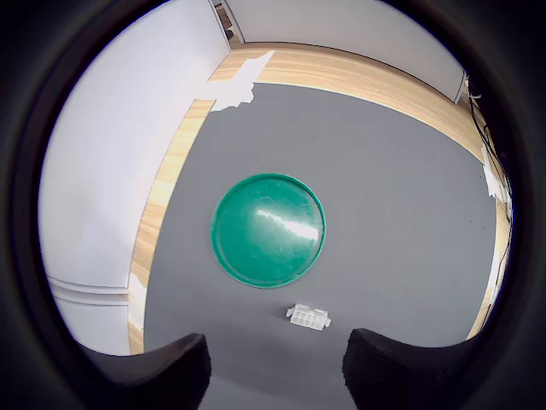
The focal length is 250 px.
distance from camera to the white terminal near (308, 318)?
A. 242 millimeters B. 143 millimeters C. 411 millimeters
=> B. 143 millimeters
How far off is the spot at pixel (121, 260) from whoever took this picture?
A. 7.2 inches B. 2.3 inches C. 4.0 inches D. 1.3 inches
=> A. 7.2 inches
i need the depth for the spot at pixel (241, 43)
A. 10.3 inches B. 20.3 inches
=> A. 10.3 inches
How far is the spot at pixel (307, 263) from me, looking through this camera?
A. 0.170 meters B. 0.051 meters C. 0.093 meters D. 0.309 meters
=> A. 0.170 meters
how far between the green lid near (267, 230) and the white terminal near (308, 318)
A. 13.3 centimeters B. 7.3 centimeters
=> B. 7.3 centimeters
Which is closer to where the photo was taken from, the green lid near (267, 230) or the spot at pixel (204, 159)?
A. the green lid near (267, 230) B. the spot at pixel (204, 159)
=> A. the green lid near (267, 230)
